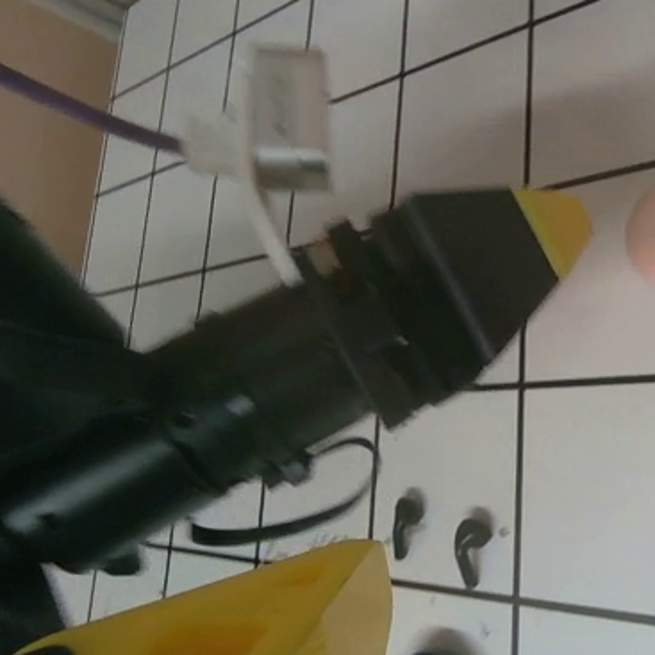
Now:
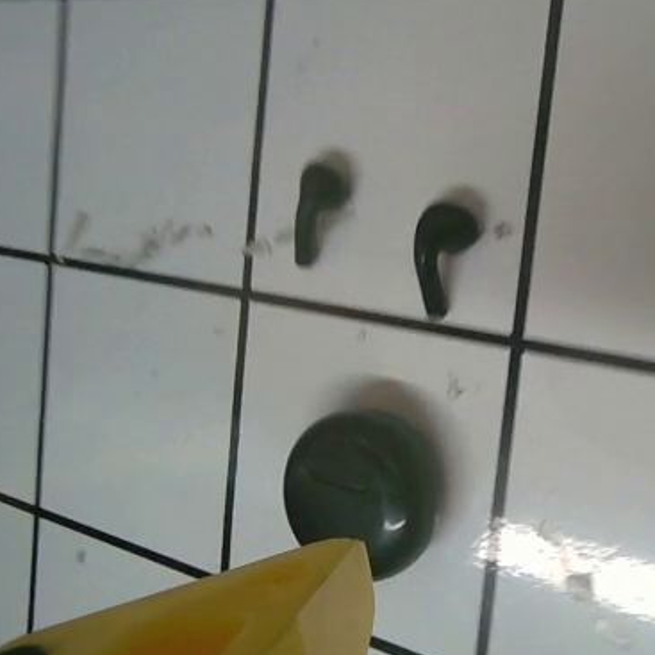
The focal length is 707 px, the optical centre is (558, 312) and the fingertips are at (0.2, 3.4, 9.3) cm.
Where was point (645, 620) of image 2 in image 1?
out of view
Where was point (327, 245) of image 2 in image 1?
[411, 545]
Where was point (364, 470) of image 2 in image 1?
out of view
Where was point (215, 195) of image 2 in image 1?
[350, 520]
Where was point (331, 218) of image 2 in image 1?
[412, 529]
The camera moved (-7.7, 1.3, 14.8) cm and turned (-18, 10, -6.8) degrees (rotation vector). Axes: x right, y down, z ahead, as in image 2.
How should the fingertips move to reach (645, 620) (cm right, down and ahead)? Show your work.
Same point in image 1: out of view, so can't triangulate
Depth ≈ 18.3 cm
Right of the camera = (x − centre x) × depth / focal length = (645 − 558) × 18.3 / 707 = 2.3 cm
Down from the camera = (y − centre y) × depth / focal length = (620 − 312) × 18.3 / 707 = 8.0 cm
Offset = (right, down, depth) − fingertips = (2.3, 8.0, 18.3) − (0.2, 3.4, 9.3) = (2.1, 4.6, 9.0) cm
Between the fingers? no
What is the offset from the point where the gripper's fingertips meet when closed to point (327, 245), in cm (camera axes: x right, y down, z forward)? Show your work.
Same point in image 1: (411, 545)
Lens distortion: small
Corrected for the turn = (411, 545) rotated by (18, -10, 6.8) degrees = (272, 295)
Shift in x = 272 − 327 = -55 px
Pixels from centre = 272 − 558 = -286 px
Depth = (focal length × move right − pixels from centre × move ahead) / shift = (707 × (-7.7) − (-286) × 14.8) / (-55) = (-5443.9 − (-4232.8)) / (-55) = -1211.1 / (-55) = 22.0 cm
Right of the camera = (x − centre x) × depth / focal length = (327 − 558) × 22.0 / 707 = -7.2 cm
Down from the camera = (y − centre y) × depth / focal length = (245 − 312) × 22.0 / 707 = -2.1 cm
Offset = (right, down, depth) − fingertips = (-7.2, -2.1, 22.0) − (0.2, 3.4, 9.3) = (-7.4, -5.5, 12.7) cm
Between the fingers? no
